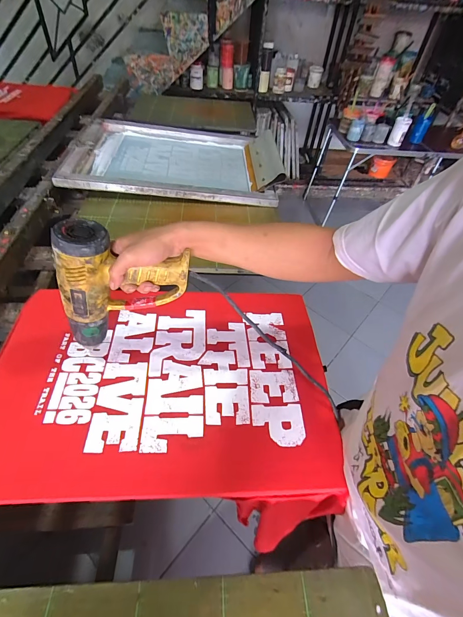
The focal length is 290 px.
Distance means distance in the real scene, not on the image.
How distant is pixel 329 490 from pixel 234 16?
256.8 centimetres

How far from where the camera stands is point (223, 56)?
224.1 centimetres

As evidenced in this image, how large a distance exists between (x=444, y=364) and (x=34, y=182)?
4.310 ft

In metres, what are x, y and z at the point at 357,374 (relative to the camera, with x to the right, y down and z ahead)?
(0.732, 0.385, 1.698)

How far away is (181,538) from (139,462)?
38.50 inches

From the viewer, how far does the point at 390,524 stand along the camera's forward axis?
27.8 cm

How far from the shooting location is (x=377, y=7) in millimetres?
1946

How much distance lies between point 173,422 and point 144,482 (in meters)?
0.093

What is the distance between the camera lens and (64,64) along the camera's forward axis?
6.655 feet

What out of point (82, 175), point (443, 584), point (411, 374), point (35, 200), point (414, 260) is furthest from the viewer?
point (82, 175)

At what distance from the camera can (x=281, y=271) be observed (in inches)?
18.10

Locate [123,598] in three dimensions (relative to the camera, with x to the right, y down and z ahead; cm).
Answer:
(-12.8, 34.5, 34.9)

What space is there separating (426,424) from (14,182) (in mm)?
1151

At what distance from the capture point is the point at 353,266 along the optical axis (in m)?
0.409

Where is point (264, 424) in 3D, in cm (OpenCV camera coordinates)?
(5.7, 19.6, 49.8)

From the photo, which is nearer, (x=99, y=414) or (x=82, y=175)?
(x=99, y=414)

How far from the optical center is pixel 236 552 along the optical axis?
1133 millimetres

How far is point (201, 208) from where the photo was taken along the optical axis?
0.943m

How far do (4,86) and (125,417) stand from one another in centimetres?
186.2

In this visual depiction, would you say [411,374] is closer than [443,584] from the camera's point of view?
No

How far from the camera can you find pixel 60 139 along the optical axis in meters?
1.174

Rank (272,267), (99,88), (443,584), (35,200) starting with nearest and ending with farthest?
(443,584)
(272,267)
(35,200)
(99,88)
